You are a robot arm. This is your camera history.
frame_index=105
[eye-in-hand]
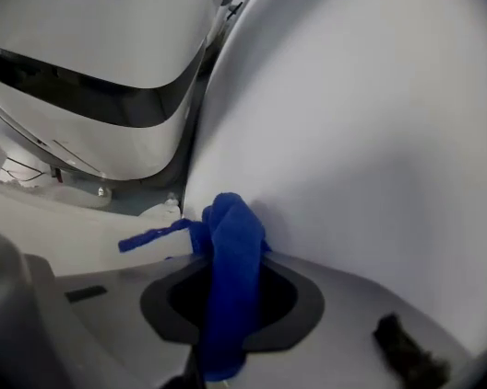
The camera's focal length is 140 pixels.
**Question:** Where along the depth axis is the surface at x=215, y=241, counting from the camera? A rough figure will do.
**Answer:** 9 centimeters.

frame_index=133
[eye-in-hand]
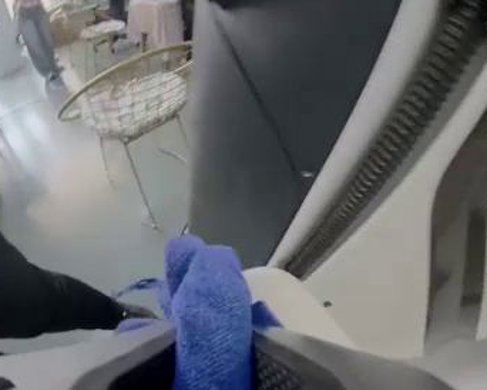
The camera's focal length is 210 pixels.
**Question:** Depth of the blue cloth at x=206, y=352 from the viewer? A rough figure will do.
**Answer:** 7 centimeters.

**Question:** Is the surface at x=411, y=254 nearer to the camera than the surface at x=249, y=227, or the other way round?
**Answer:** The surface at x=411, y=254.

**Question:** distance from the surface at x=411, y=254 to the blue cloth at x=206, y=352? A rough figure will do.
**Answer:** 22 centimeters.

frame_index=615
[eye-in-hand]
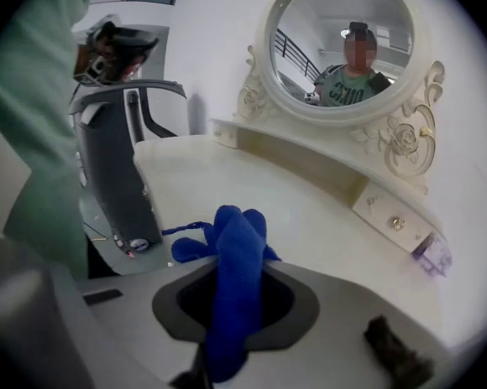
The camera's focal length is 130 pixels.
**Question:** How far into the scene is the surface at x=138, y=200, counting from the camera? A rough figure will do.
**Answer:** 61 centimeters.

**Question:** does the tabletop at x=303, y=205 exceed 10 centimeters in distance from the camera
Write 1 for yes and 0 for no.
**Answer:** 1

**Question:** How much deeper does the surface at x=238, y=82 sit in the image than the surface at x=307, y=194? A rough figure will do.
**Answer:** 22 centimeters.

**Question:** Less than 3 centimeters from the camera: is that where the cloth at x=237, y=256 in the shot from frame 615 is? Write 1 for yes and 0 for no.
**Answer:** 0

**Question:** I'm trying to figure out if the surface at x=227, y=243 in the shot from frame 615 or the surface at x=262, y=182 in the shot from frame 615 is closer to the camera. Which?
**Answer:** The surface at x=227, y=243 in the shot from frame 615.

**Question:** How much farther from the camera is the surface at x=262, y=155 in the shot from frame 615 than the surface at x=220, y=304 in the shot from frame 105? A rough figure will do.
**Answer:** 35 centimeters.

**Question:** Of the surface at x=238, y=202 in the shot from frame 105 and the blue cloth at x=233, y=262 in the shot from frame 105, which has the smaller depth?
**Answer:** The blue cloth at x=233, y=262 in the shot from frame 105.

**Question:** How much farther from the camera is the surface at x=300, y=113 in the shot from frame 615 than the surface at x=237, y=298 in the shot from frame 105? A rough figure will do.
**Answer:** 25 centimeters.

